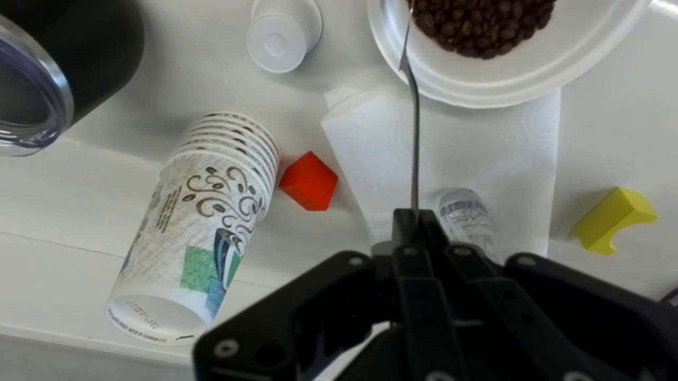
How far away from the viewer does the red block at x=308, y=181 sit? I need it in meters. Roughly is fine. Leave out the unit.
0.35
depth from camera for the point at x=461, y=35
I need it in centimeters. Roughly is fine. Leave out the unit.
26
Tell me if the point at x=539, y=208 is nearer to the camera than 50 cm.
Yes.
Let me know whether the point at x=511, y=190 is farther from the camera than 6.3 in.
Yes.
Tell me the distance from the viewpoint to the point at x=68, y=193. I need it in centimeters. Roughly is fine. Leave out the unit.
41
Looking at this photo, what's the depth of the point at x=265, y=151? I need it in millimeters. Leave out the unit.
328
